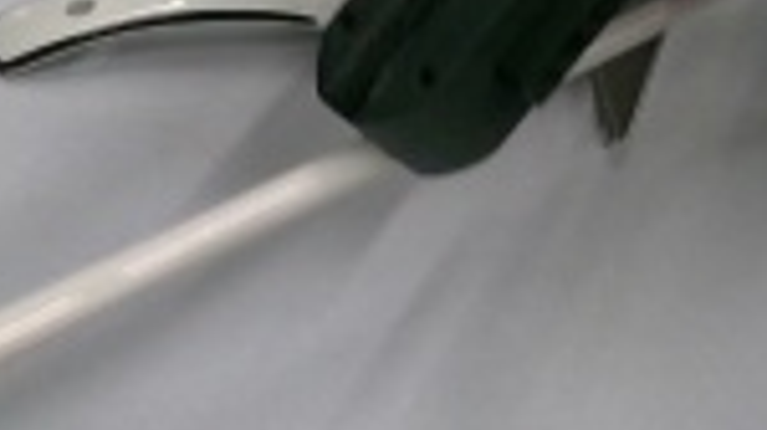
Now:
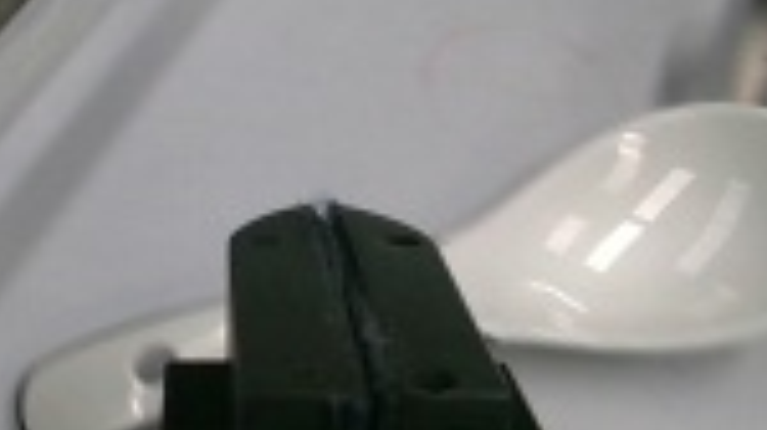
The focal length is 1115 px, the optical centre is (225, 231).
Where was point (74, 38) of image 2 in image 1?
out of view
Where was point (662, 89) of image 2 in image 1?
out of view
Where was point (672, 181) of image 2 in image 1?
out of view
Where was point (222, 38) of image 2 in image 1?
out of view
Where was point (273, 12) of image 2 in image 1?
out of view
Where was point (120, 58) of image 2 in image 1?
out of view
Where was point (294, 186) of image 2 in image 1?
out of view
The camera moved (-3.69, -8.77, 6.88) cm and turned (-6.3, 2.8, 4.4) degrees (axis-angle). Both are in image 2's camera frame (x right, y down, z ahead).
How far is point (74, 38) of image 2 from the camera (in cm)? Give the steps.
In image 1: out of view, so can't triangulate
Depth by eye ≈ 20.9 cm
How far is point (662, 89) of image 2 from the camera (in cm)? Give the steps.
In image 1: out of view, so can't triangulate
Depth by eye ≈ 21.8 cm
